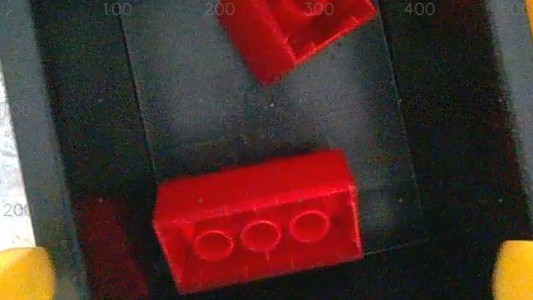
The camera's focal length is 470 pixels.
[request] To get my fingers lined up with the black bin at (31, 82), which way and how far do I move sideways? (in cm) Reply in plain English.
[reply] Roughly 5.3 cm left for the black bin at (31, 82).
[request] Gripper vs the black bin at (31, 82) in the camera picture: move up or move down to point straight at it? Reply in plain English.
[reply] Up.
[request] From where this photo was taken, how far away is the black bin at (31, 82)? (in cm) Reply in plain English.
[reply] About 10.4 cm from the camera.
